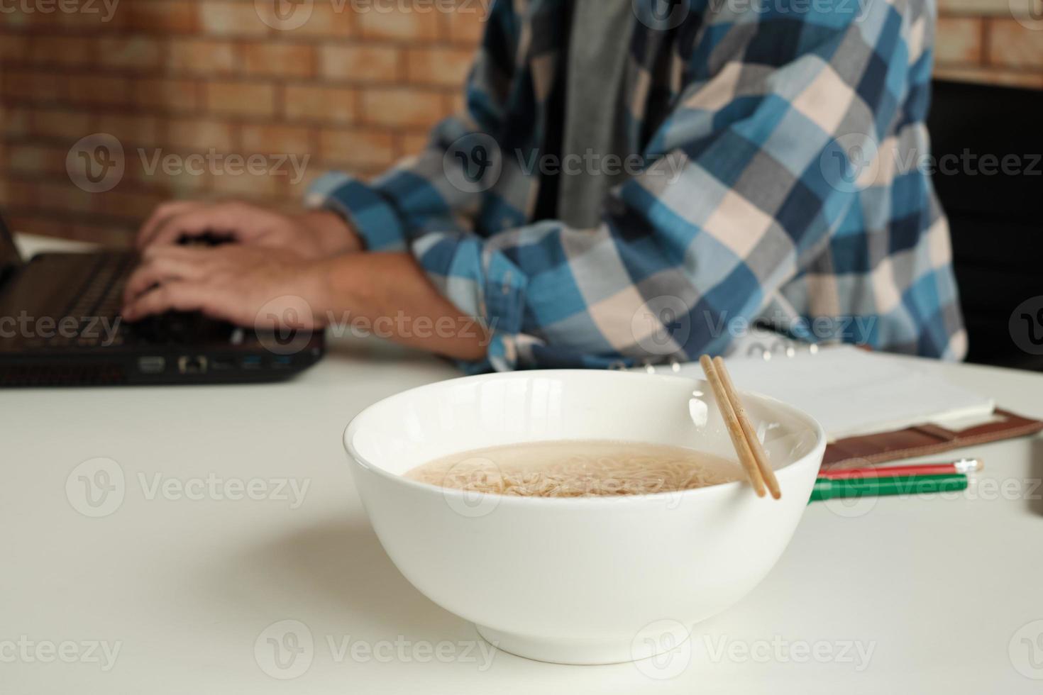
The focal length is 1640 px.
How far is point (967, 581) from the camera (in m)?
0.706
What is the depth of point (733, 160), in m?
0.960
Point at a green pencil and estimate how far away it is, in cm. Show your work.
Pixel: (887, 486)
Opposite edges: (812, 490), (965, 481)
Span in the image = √((965 - 812)² + (490 - 481)²) = 153 px
Real span ≈ 7.3 cm
Distance from the camera = focal length · real span / span in the image = 1640 · 7.3 / 153 = 78.2 cm
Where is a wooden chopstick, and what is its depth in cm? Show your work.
Pixel: (734, 426)
Opposite edges: (704, 354), (763, 496)
Span in the image = √((763 - 704)² + (496 - 354)²) = 154 px
Real span ≈ 6.0 cm
Distance from the camera = focal length · real span / span in the image = 1640 · 6.0 / 154 = 63.9 cm
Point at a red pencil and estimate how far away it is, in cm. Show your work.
Pixel: (902, 469)
Opposite edges: (819, 475), (982, 465)
Span in the image = √((982 - 819)² + (475 - 465)²) = 163 px
Real span ≈ 8.0 cm
Distance from the camera = focal length · real span / span in the image = 1640 · 8.0 / 163 = 80.5 cm
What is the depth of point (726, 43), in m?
0.994
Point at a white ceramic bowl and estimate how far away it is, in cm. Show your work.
Pixel: (578, 541)
Opposite edges: (361, 495), (795, 524)
Span in the image = √((795 - 361)² + (524 - 495)²) = 435 px
Real span ≈ 16.2 cm
Distance from the camera = focal length · real span / span in the image = 1640 · 16.2 / 435 = 61.1 cm
